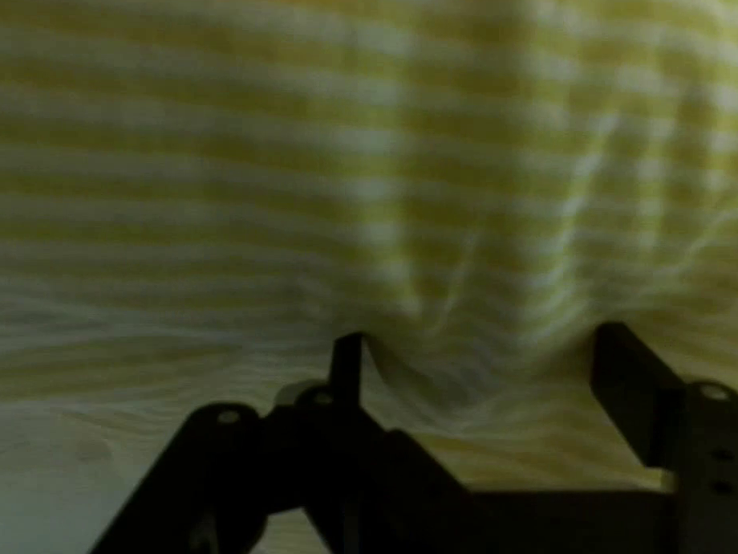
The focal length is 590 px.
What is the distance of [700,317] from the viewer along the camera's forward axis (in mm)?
148

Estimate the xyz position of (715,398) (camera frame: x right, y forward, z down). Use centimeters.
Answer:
(7.0, 11.8, 2.5)

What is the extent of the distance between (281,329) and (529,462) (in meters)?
0.082

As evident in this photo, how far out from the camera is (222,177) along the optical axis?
0.376 ft

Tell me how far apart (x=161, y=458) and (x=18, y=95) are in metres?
0.071

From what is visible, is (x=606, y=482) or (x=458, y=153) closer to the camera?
(x=458, y=153)

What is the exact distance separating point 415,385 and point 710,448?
0.075 meters

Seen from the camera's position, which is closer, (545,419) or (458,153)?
(458,153)

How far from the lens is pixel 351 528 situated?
0.102 m

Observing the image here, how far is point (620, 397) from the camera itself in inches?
5.80

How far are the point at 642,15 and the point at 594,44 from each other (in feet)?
0.034

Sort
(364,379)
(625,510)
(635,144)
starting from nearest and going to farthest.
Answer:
(625,510) → (635,144) → (364,379)

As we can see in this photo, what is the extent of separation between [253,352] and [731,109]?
0.403ft

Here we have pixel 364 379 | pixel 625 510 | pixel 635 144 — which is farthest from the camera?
pixel 364 379

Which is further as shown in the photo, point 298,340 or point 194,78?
point 298,340

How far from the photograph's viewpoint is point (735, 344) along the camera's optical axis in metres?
0.149

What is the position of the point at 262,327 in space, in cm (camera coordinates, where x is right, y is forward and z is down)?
(-2.7, 14.7, 1.3)

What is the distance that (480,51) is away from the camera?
10.7 centimetres

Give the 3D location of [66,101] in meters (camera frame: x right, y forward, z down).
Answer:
(-0.056, 0.110, -0.032)

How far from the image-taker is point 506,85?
0.107 m

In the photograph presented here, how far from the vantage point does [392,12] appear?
10.3 cm

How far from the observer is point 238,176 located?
114 millimetres

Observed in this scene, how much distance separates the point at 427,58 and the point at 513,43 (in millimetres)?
16
